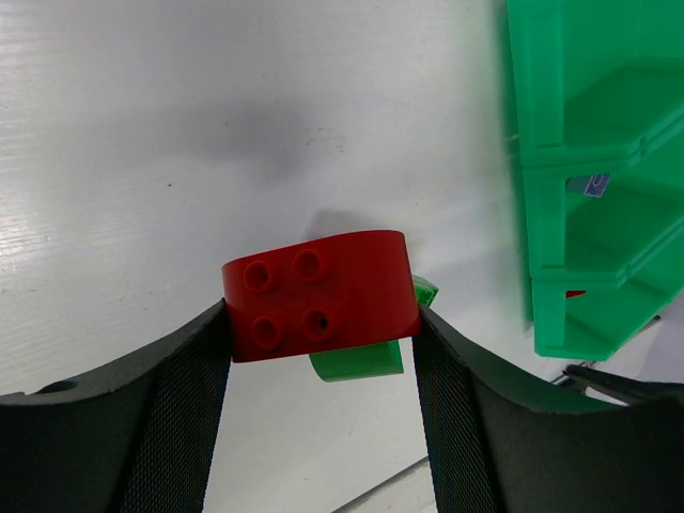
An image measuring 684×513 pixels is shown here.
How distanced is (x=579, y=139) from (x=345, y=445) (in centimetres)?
32.6

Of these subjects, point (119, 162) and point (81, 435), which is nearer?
point (81, 435)

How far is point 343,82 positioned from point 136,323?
0.605ft

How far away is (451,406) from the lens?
0.095m

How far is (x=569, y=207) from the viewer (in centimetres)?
41.0

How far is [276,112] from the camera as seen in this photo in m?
0.230

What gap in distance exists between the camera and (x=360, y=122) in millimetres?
259

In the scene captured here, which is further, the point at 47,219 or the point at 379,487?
the point at 379,487

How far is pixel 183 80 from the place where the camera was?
0.660 feet

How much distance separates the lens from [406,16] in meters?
0.244

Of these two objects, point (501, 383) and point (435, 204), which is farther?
point (435, 204)

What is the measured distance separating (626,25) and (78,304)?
0.449 metres

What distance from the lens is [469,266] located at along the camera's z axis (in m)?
0.375

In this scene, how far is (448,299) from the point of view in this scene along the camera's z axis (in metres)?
0.378

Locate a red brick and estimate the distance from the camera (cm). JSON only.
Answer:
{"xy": [321, 294], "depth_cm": 11.6}

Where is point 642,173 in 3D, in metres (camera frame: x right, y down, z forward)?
(0.297, -0.084, 0.406)

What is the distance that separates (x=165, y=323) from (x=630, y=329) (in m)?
0.454

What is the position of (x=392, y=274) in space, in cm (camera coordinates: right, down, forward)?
(1.5, 0.4, 12.0)
